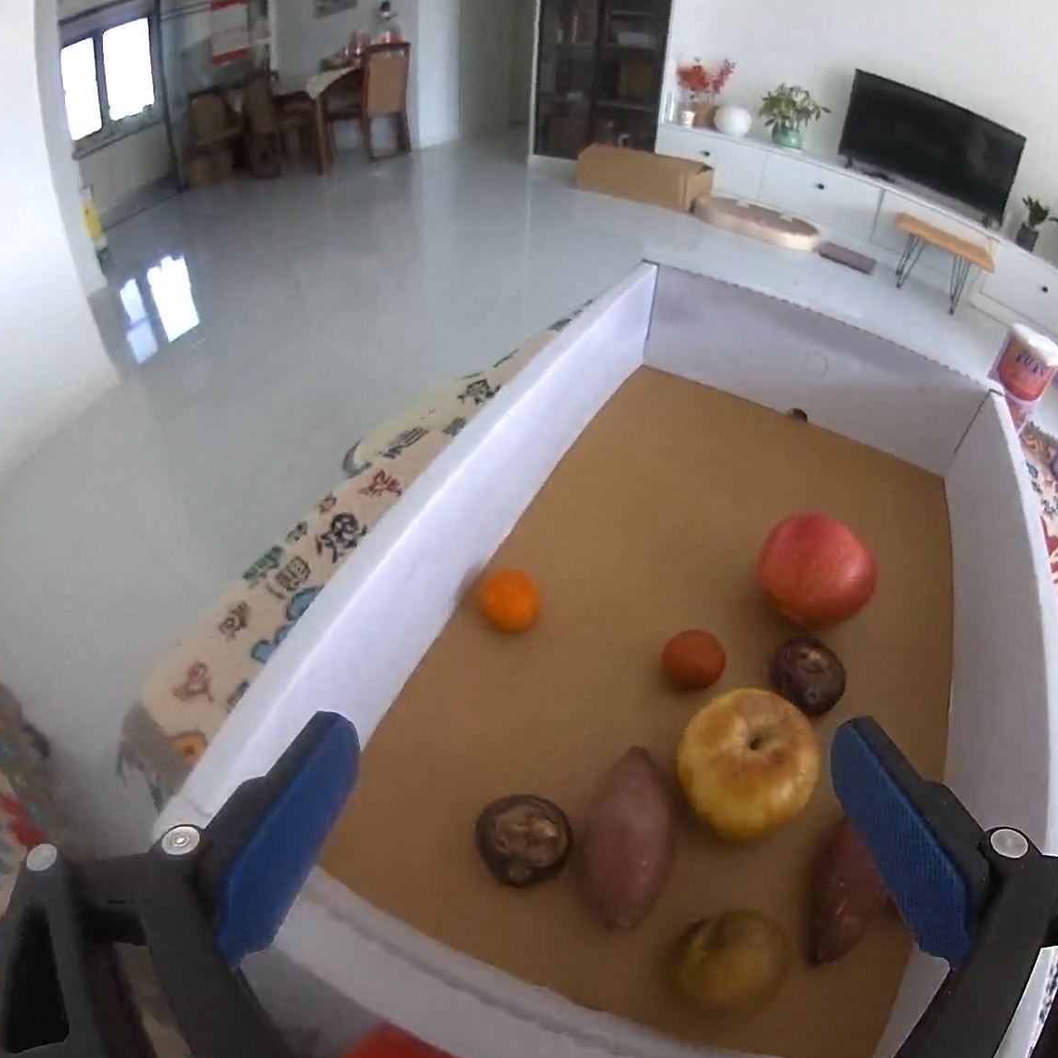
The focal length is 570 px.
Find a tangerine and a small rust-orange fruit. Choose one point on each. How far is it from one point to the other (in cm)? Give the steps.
Tangerine: at (509, 601), depth ≈ 29.3 cm
Small rust-orange fruit: at (691, 658), depth ≈ 27.2 cm
Gap across the image ≈ 9.4 cm
Depth gap = 29.3 − 27.2 = 2.1 cm
Straight-line distance = √(gap across the image² + depth gap²) = √(9.4² + 2.1²) = 9.6 cm
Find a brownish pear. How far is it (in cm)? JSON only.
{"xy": [730, 958], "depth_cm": 17.1}
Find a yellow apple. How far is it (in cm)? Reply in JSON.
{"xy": [748, 762], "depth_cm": 21.7}
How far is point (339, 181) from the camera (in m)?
2.732
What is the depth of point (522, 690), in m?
0.283
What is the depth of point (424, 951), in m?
0.189
